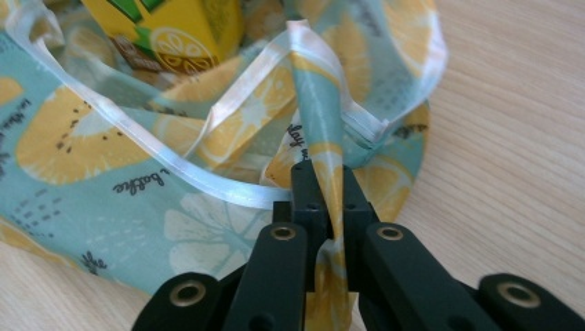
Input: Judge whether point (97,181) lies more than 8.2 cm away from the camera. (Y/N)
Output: Y
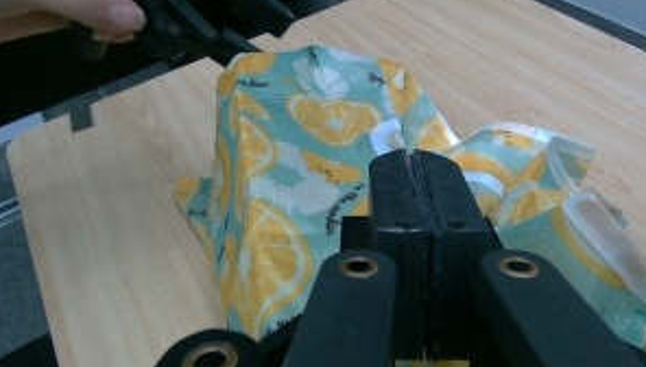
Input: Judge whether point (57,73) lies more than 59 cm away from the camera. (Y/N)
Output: Y
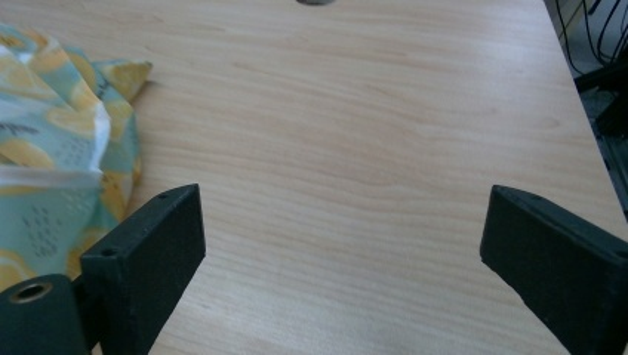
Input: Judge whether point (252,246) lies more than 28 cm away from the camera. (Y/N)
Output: N
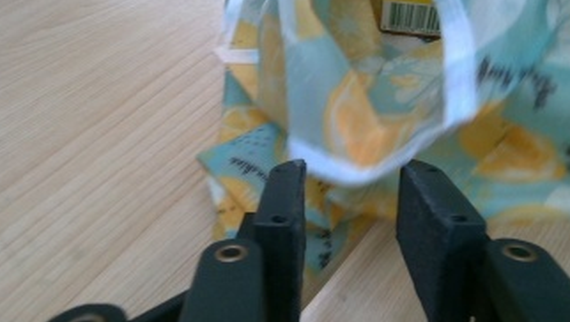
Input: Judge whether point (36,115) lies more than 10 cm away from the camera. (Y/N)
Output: Y
